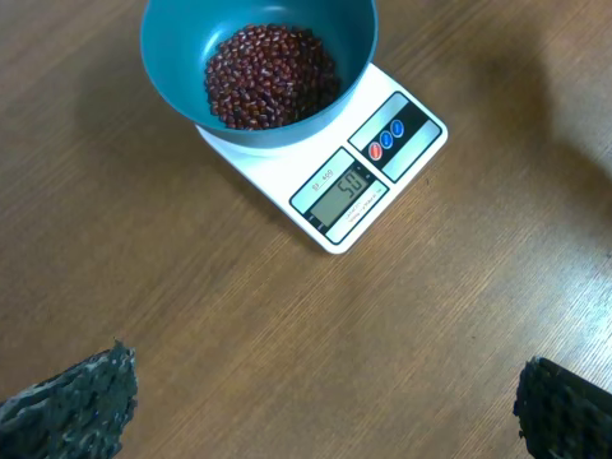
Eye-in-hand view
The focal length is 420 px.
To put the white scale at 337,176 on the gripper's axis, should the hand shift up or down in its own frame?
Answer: down
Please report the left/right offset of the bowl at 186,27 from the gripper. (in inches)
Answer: left by 4.7 inches
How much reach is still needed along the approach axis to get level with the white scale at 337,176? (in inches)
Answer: 10.4 inches
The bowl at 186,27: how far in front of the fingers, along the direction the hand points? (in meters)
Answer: 0.299 meters
